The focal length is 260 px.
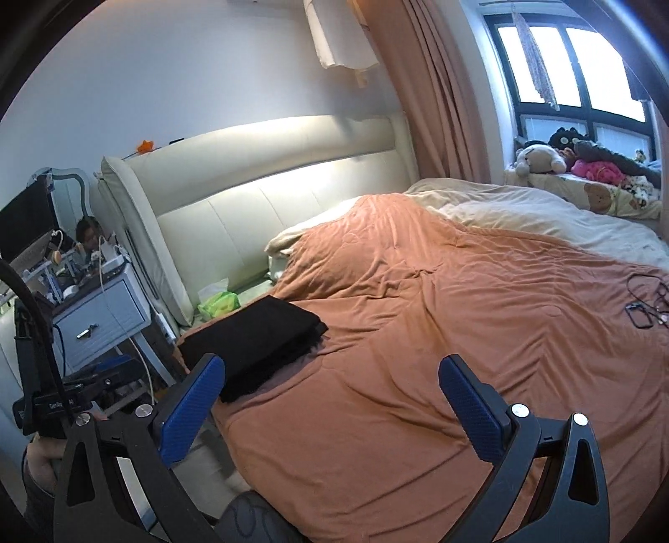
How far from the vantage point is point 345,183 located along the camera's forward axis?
1.099m

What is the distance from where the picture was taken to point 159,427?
2.56 inches

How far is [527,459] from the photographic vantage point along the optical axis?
46 mm

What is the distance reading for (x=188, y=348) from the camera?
491 mm

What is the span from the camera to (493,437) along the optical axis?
6.6 centimetres

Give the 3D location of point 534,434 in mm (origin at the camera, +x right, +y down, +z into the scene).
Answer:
(62, 47, 54)

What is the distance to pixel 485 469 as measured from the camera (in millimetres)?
215

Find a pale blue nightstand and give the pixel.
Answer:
[103, 318]

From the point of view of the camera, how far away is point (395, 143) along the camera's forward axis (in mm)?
1292

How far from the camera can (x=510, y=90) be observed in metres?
0.968
